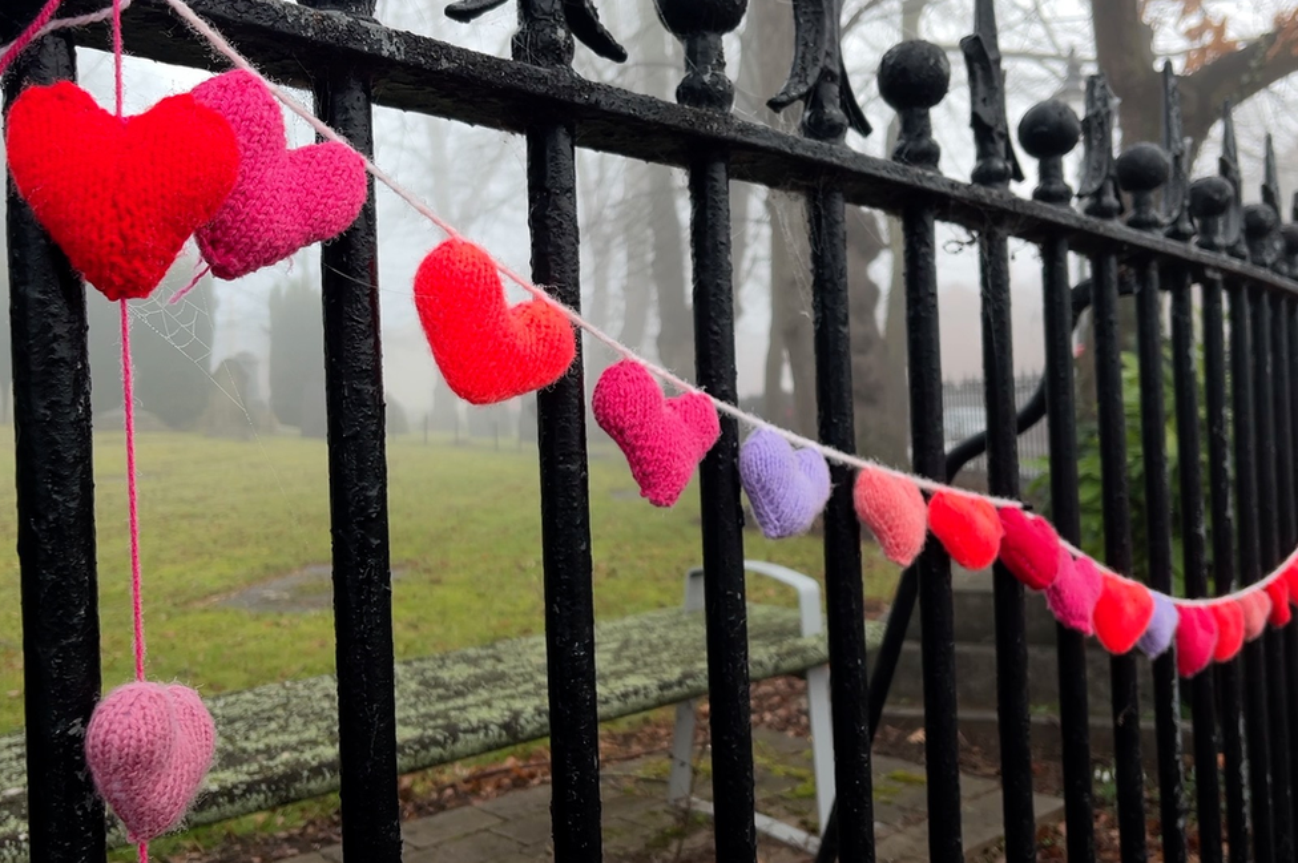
Q: distance from camera to the pink knitted heart seen at (275, 184), in mm?
A: 534
Q: I need to know which of the red knitted heart seen at (487, 329) and the vertical iron bar seen at (717, 466) is farther from the camera.
A: vertical iron bar
Q: Tell me which of the lavender knitted heart seen at (782, 484) and the spear-shaped finial seen at (1178, 158) is more distant from the lens.
A: spear-shaped finial
Q: Which of the spot at (1190, 638) and the spot at (362, 595) is the camera farther from?
A: spot at (1190, 638)
Q: How far away from the viewer does the spot at (40, 572) sit, in mm?
A: 519
Q: is the spot at (29, 285) further away than 900 millimeters from cam
Yes or no?
A: no
